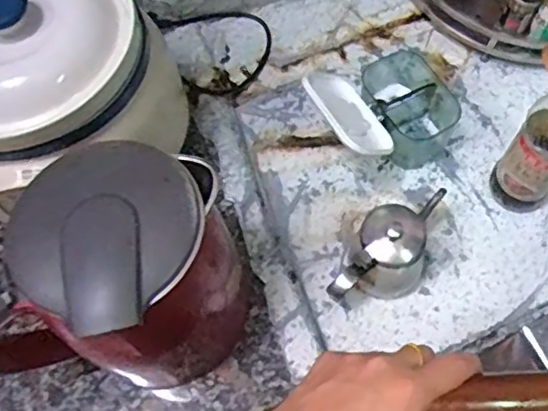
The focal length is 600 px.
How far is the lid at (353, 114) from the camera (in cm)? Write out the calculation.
Edge pixels: (315, 71), (378, 156)
True size ≈ 11.4 cm
Size in the image = √((378 − 315)² + (156 − 71)²) = 106 px
Depth = focal length × true size ÷ size in the image = 600 × 11.4 ÷ 106 = 64.5 cm
